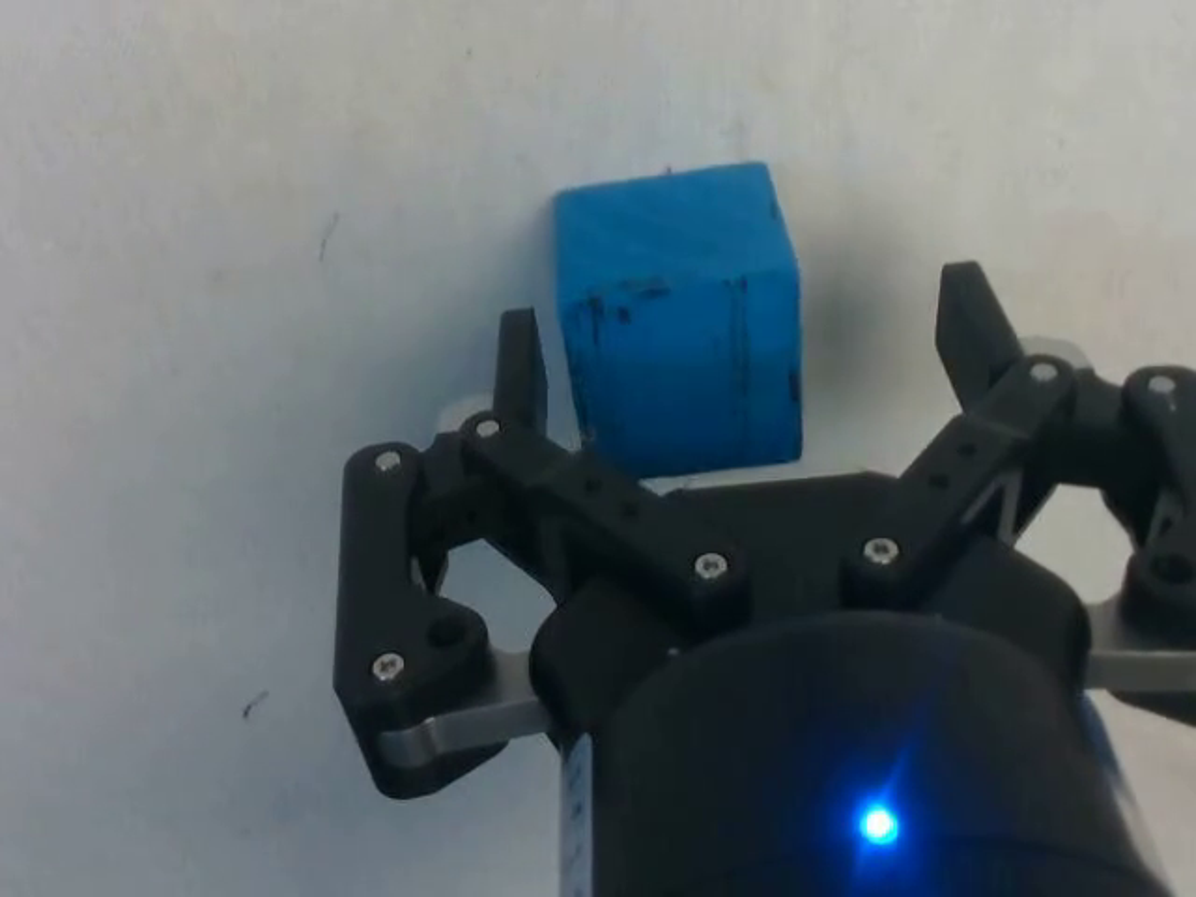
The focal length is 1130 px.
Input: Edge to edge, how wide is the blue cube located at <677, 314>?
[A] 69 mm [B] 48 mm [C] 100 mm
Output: B
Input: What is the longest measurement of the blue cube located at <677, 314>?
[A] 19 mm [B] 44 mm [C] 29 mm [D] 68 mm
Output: D
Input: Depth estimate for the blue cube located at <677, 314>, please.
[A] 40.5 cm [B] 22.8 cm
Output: B
